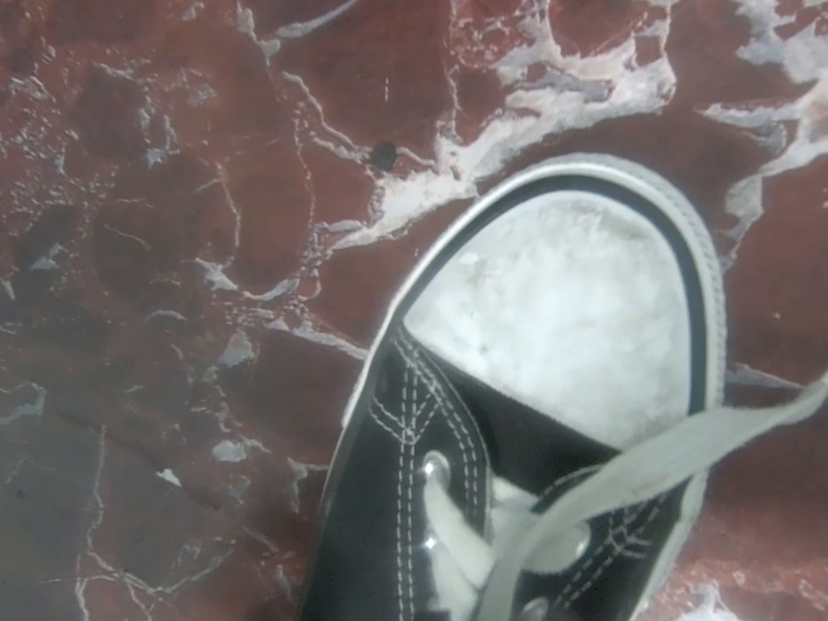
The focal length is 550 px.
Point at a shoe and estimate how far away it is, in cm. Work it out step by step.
Position in the image: (535, 423)
Edge pixels: (344, 416), (632, 619)
Size in pixels = sqrt((632 - 344)**2 + (619 - 416)**2) = 352 px
Physical size ~ 8.1 cm
Depth = focal length * physical size / size in pixels = 550 * 8.1 / 352 = 12.7 cm
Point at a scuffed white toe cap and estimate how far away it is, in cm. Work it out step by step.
Position in the image: (551, 310)
Edge pixels: (463, 245), (691, 366)
Size in pixels = sqrt((691 - 463)**2 + (366 - 245)**2) = 258 px
Physical size ~ 5.5 cm
Depth = focal length * physical size / size in pixels = 550 * 5.5 / 258 = 11.7 cm
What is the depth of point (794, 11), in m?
0.146
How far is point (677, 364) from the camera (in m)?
0.111
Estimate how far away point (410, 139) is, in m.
0.174
